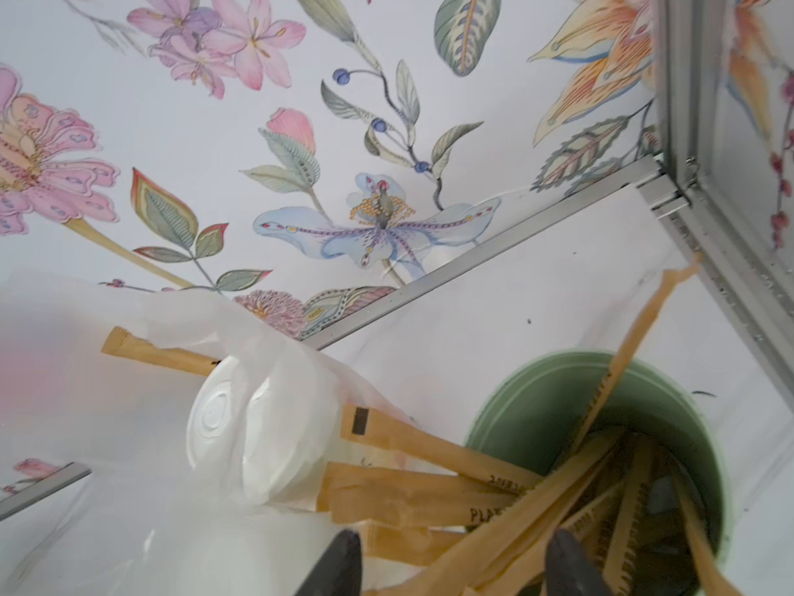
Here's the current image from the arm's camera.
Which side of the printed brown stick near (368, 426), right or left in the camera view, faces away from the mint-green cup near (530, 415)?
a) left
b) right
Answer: a)
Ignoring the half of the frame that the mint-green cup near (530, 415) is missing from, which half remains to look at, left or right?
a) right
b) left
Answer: a)
